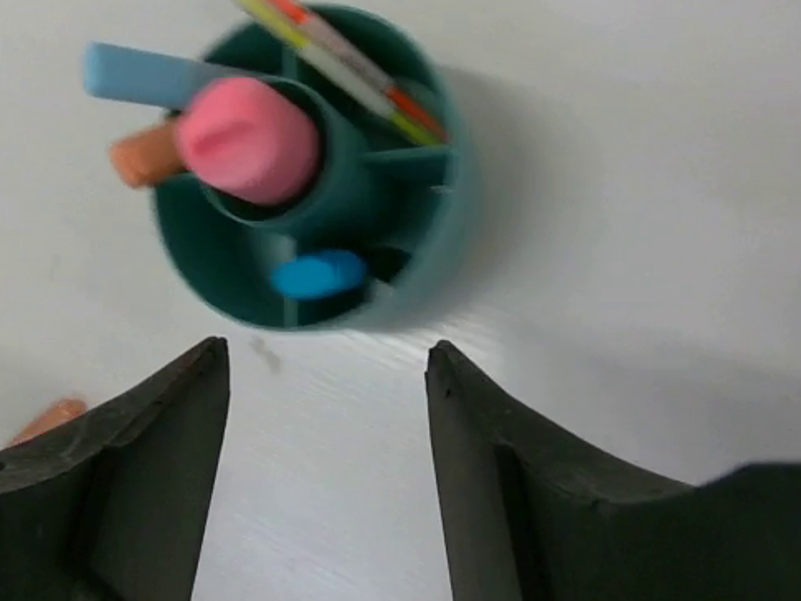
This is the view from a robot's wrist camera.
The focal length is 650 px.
Operator: From the tips of the fingers, how far is it to the pink cone-tipped marker stub? (Unit: meters) Number only.
Robot: 0.104
